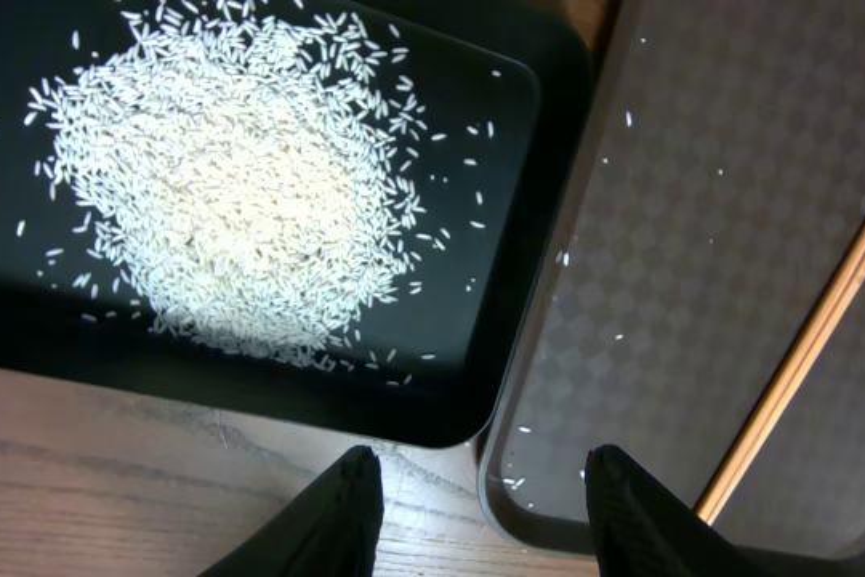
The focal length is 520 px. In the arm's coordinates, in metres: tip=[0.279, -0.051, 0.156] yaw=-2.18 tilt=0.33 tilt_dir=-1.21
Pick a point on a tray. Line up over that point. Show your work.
Tray: pixel (478, 39)
Where the gripper would land: (414, 297)
Offset right in the image: about 0.028 m
Offset up in the image: about 0.117 m
Image right, in the arm's axes = (cos(yaw), sin(yaw)) = (cos(-2.18), sin(-2.18)) = (-0.572, -0.820)
Image up, in the arm's axes = (-sin(yaw), cos(yaw)) = (0.820, -0.572)
Move = offset right * image right + offset up * image up = 0.028 * (-0.572, -0.820) + 0.117 * (0.820, -0.572) = (0.080, -0.090) m
Goal = tip + move = (0.279, -0.051) + (0.080, -0.090) = (0.359, -0.141) m
Distance to move = sqrt(0.080^2 + (-0.090)^2) = 0.120 m
Already lined up (within 0.02 m)? 0.120 >= 0.02, so no
